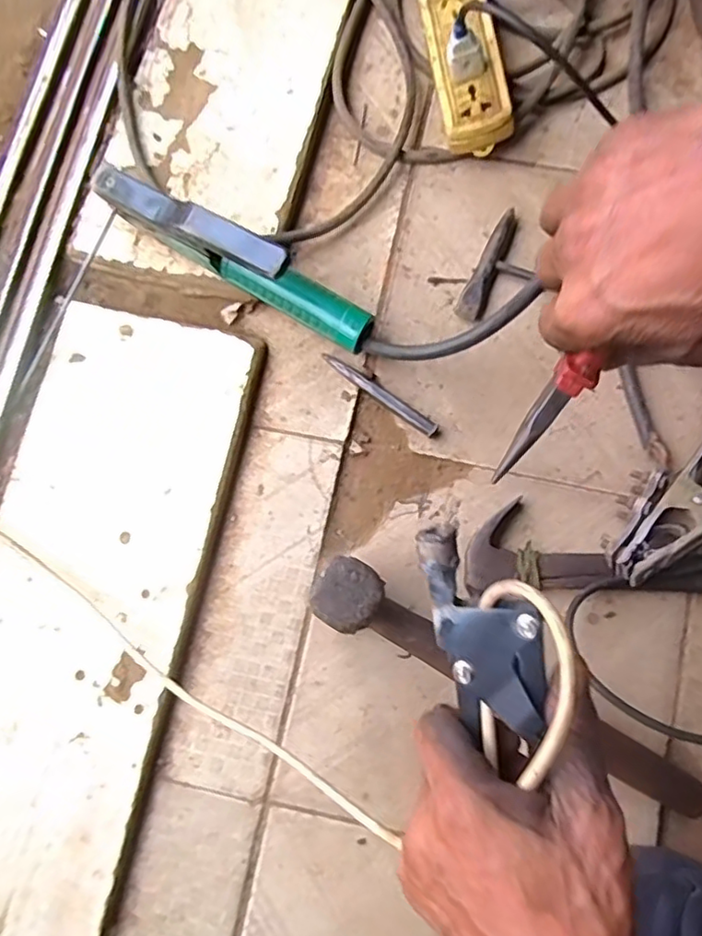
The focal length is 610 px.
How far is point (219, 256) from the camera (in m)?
0.496
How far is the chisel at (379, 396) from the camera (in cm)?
53.0
